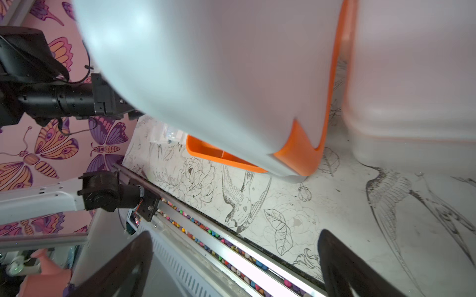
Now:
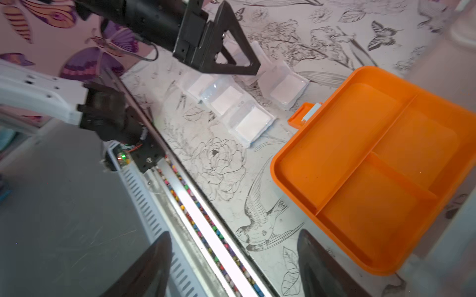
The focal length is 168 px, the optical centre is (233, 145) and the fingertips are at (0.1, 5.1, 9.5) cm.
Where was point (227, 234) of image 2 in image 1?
[220, 229]
